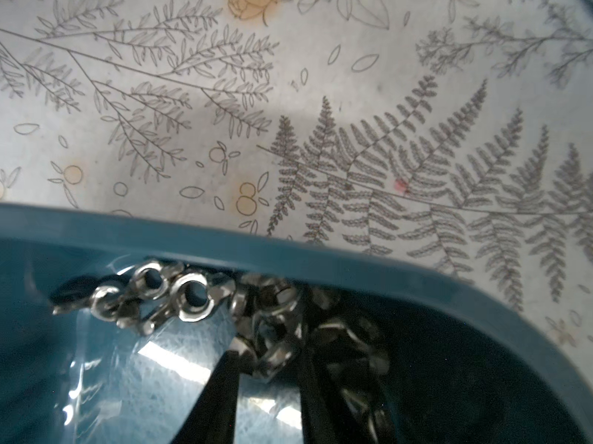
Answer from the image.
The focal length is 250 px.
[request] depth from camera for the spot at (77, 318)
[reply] That's 9.4 centimeters.
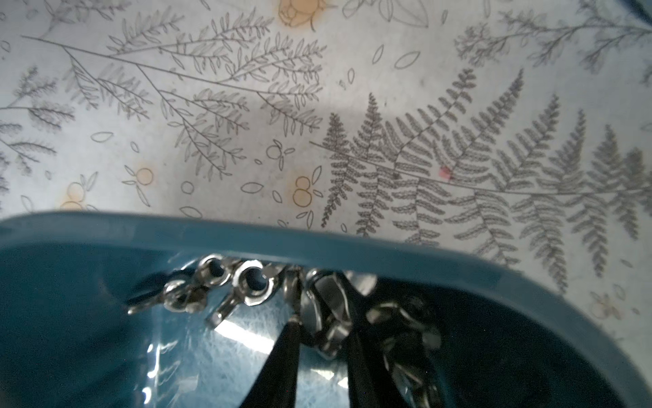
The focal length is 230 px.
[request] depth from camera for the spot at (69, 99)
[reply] That's 11.4 centimeters.
